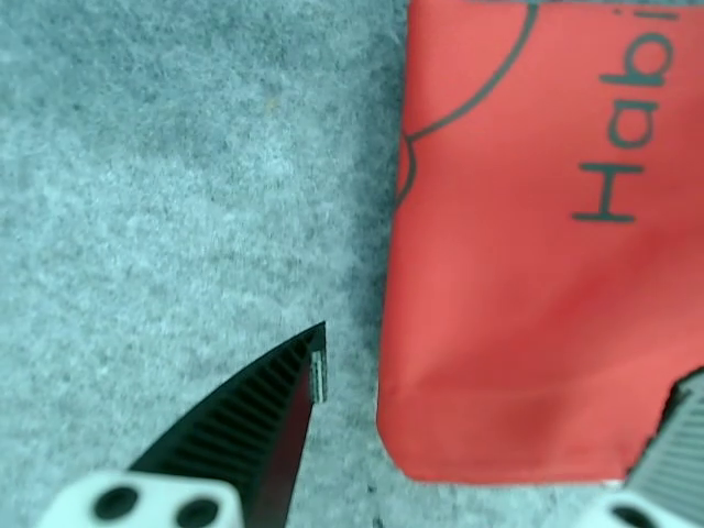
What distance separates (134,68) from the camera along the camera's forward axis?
14.7 cm

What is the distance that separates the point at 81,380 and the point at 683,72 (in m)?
0.212

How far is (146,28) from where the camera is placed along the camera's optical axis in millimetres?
143

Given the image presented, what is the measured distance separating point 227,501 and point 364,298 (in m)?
0.111

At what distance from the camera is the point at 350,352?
187 mm

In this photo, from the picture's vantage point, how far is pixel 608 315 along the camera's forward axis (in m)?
0.137

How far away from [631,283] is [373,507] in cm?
14.1

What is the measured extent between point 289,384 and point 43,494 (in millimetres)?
165

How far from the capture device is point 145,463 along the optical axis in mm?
81

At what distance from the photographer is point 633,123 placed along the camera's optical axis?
0.406ft

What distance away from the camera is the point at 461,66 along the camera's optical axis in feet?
0.396

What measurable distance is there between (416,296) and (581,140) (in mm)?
57

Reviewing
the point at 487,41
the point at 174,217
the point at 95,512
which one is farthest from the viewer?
the point at 174,217

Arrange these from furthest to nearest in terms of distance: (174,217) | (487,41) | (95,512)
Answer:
(174,217), (487,41), (95,512)

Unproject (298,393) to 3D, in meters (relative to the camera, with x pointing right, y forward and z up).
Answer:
(-0.010, 0.110, -0.029)

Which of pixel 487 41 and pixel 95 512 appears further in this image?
pixel 487 41

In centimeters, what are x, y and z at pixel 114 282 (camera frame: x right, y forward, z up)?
(-7.9, 17.4, -0.8)

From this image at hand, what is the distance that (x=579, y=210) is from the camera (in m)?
0.130

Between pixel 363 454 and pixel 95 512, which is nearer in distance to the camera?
pixel 95 512

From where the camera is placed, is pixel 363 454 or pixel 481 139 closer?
pixel 481 139

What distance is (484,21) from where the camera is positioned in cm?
11.7

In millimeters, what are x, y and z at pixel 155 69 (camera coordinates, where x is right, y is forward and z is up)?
(-55, 148, 56)
